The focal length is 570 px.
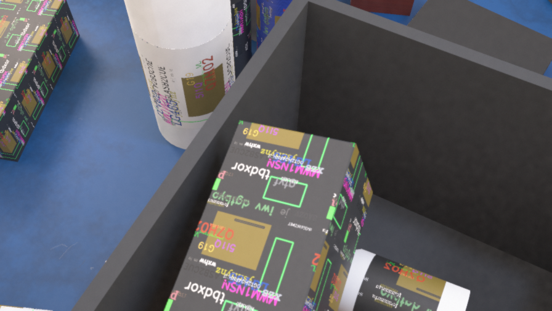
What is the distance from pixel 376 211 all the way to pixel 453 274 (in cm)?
9.2

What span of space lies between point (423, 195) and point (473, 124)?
0.398 feet

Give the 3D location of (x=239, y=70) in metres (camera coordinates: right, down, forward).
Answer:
(-0.041, -0.096, 0.644)

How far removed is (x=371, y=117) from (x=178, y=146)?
222 millimetres

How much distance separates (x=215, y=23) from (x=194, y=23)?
0.02 m

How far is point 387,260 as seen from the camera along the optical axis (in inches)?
14.52

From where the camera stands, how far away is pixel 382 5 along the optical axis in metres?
0.71

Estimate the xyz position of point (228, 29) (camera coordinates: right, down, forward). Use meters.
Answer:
(-0.042, -0.110, 0.495)

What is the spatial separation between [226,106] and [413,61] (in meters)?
0.14

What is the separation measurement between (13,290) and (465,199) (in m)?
0.42

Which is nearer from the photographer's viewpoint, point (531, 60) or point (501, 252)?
point (501, 252)

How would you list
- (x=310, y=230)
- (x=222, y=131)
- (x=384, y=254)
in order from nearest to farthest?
1. (x=310, y=230)
2. (x=222, y=131)
3. (x=384, y=254)

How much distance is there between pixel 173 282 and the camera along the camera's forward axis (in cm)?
38.9

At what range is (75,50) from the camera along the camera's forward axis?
0.68m

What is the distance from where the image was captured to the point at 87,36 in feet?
2.25

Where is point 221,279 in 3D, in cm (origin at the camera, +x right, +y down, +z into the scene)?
(-2.8, 6.4, 29.6)

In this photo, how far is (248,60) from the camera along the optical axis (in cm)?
64.5

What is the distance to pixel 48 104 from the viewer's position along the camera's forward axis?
2.071ft

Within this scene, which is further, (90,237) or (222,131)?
(90,237)

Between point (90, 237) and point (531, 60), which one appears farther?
point (531, 60)

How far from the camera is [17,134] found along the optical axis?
0.58 meters

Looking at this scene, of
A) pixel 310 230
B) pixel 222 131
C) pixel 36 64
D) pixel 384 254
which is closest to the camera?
pixel 310 230

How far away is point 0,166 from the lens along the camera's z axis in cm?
58.8
